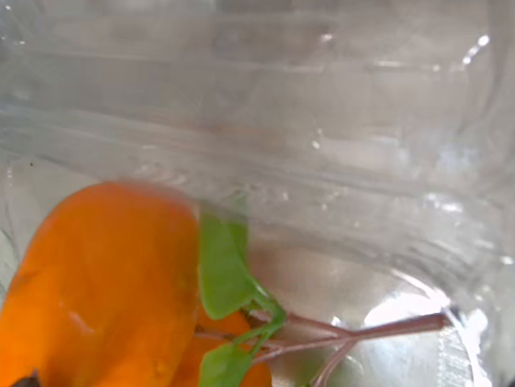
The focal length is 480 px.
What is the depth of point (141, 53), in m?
0.200
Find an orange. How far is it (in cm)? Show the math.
Position in the image: (102, 296)
Edges: (15, 274), (183, 353)
Size in pixels = sqrt((183 - 15)^2 + (353 - 274)^2) = 186 px
True size ≈ 4.5 cm
Depth = focal length * true size / size in pixels = 480 * 4.5 / 186 = 11.6 cm
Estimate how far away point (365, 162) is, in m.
0.146
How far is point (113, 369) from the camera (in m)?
0.109
